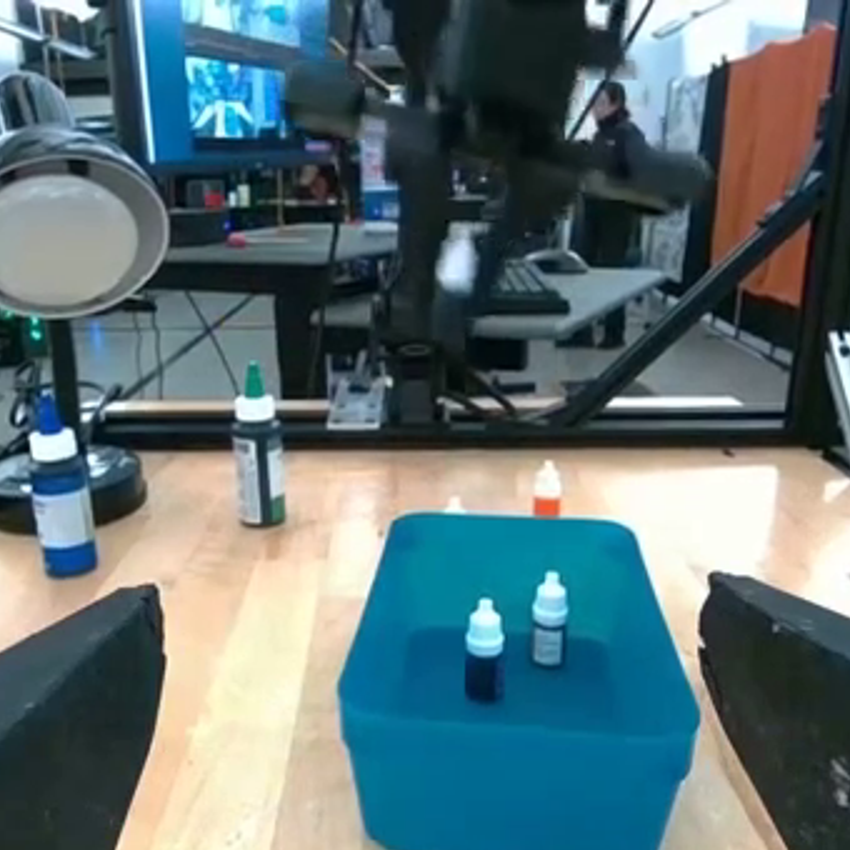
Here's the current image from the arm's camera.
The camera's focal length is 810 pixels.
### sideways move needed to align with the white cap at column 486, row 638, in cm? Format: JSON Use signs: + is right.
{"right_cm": 5.3}

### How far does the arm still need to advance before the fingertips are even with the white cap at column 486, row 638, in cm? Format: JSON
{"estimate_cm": 23.8}

